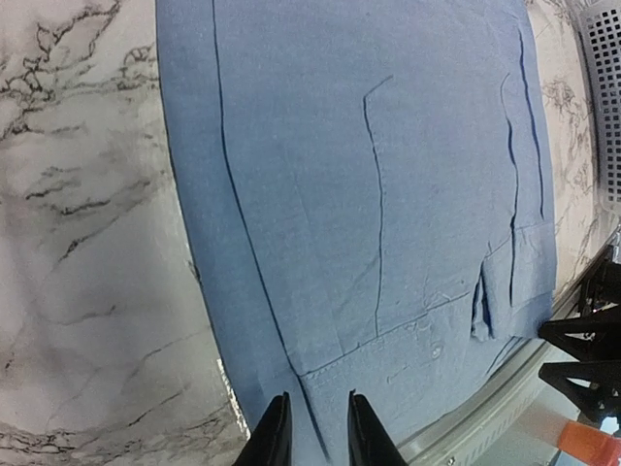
**Out of the spot at (345, 384) and the spot at (485, 87), which is closer in? Return JSON.**
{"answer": "spot at (345, 384)"}

**Which is at less depth: the spot at (336, 287) or the spot at (113, 242)? Return JSON.**
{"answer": "spot at (113, 242)"}

**The spot at (355, 276) and the spot at (108, 19): which of them is farther from the lens? Return JSON.**
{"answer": "spot at (355, 276)"}

